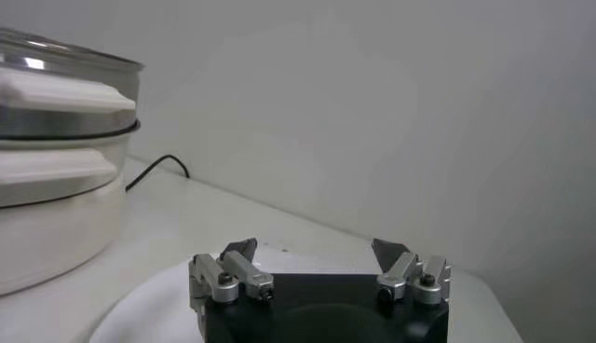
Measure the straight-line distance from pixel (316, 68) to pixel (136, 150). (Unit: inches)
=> 18.1 inches.
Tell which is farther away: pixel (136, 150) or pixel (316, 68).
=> Pixel (136, 150).
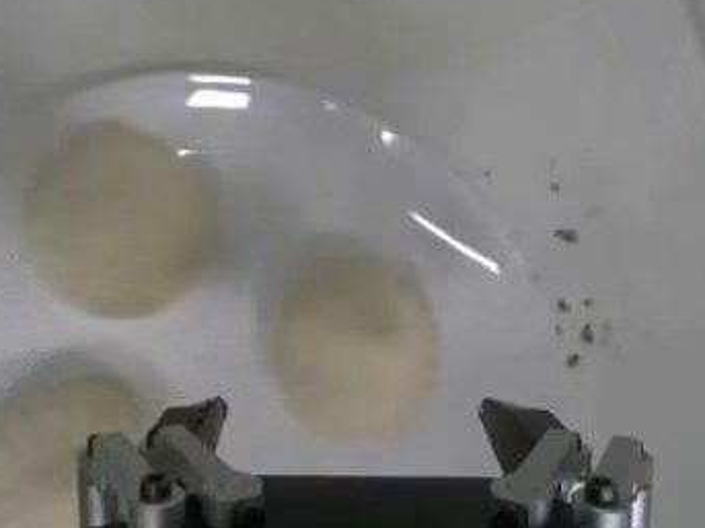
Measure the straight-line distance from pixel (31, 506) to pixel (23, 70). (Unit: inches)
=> 7.7 inches.
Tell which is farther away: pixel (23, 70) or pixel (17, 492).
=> Pixel (23, 70).
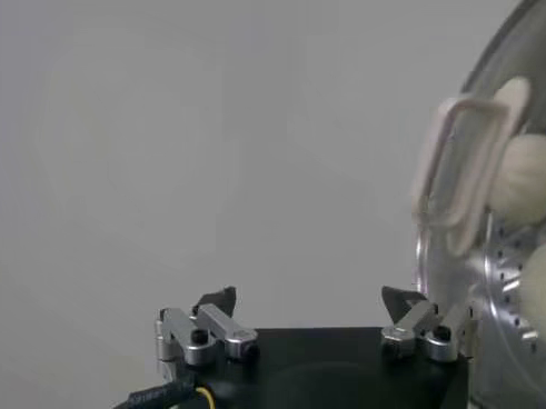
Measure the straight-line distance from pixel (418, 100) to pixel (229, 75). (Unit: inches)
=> 12.0 inches.
